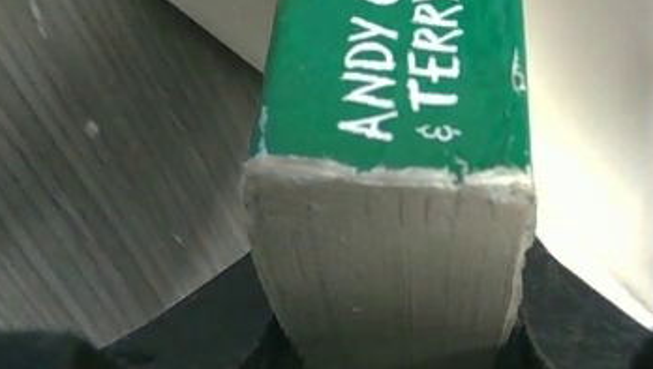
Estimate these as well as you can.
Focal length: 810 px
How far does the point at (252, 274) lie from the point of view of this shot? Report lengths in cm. 10.7
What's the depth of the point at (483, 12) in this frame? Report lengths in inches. 3.1
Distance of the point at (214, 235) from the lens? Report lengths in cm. 21.9
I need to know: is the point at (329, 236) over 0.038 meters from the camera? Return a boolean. true
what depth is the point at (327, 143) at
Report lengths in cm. 7.0
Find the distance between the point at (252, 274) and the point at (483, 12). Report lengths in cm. 4.7
